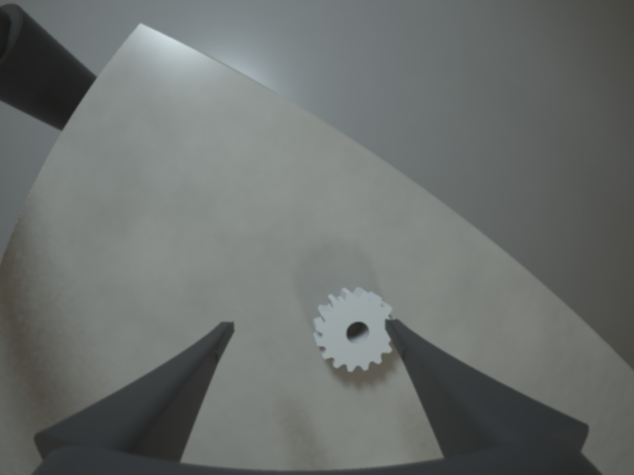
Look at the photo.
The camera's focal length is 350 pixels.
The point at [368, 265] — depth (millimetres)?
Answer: About 237 millimetres.
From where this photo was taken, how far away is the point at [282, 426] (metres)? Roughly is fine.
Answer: About 0.23 metres.
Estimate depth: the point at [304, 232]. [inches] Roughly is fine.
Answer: About 9 inches.
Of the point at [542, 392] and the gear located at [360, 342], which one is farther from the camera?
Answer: The point at [542, 392].
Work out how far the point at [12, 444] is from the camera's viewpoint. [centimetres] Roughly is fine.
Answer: About 20 centimetres.
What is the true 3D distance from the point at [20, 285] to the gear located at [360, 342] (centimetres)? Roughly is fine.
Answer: About 27 centimetres.
